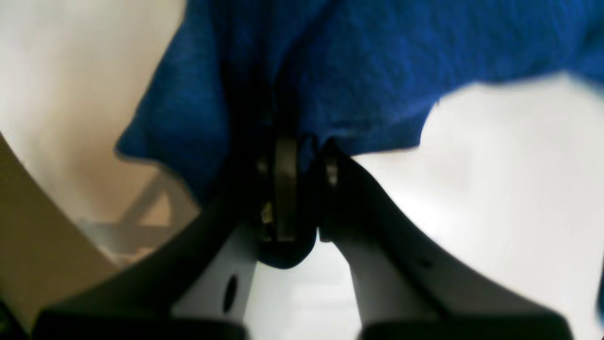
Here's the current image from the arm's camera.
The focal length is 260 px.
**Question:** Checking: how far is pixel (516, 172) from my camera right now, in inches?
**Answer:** Approx. 4.6 in.

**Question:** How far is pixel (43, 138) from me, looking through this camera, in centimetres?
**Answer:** Approx. 11.0 cm.

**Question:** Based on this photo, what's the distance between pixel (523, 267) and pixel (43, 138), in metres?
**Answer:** Approx. 0.232 m.

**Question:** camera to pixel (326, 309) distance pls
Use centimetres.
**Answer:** Approx. 12.7 cm.

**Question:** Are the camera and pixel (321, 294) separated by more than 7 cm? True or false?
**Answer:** True.

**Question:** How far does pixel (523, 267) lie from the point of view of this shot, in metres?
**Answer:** Approx. 0.128 m.

